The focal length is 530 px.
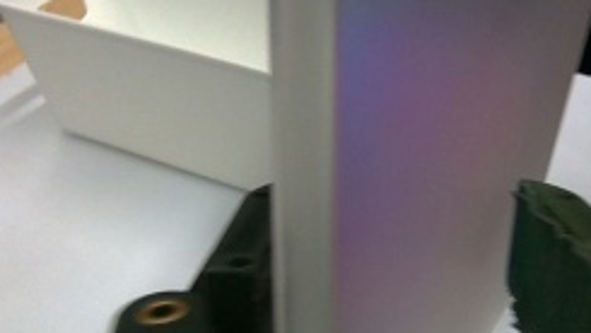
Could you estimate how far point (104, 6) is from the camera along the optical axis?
38.5 centimetres

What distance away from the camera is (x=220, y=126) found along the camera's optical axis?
0.293m

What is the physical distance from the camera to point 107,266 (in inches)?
11.40

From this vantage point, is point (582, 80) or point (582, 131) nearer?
point (582, 131)

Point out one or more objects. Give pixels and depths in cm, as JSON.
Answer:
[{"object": "white bin", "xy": [138, 61], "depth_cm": 28.7}]

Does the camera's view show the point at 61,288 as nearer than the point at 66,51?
Yes

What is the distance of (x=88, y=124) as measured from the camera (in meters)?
0.347

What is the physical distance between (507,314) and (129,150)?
0.248 metres

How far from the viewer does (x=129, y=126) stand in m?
0.329

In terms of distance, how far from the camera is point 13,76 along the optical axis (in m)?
0.423

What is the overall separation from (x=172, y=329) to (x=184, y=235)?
241 mm

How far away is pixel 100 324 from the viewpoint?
10.39 inches

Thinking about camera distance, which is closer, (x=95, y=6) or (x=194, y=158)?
(x=194, y=158)

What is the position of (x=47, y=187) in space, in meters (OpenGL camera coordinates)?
(-0.148, -0.013, -0.335)

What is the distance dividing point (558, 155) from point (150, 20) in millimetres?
302

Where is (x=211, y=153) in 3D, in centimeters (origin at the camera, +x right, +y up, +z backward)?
(-4.8, 0.7, -31.3)

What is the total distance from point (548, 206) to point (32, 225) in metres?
0.295

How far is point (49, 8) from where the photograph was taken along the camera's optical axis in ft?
1.152
